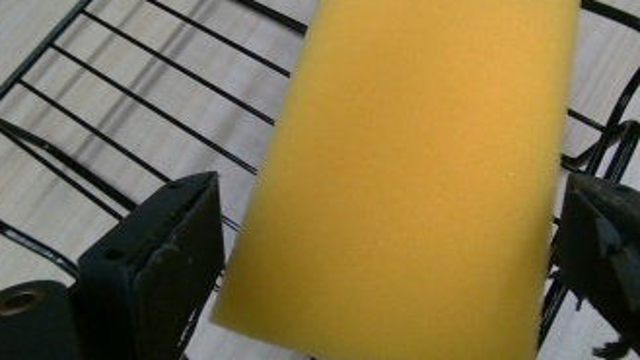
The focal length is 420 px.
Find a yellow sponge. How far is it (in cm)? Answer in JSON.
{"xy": [384, 275], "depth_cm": 8.5}
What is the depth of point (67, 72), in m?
0.198
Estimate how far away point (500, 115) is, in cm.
10.3
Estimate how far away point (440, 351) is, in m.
0.086
